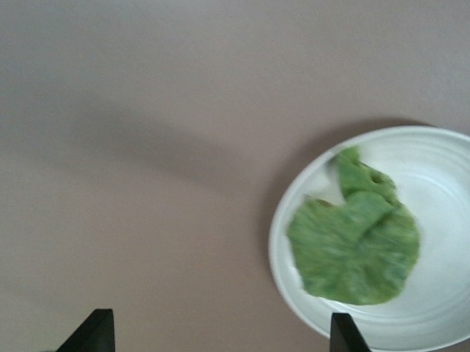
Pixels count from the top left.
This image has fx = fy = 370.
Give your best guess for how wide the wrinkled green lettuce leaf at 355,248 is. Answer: 10.5 cm
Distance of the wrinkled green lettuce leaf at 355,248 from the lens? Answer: 29.6 cm
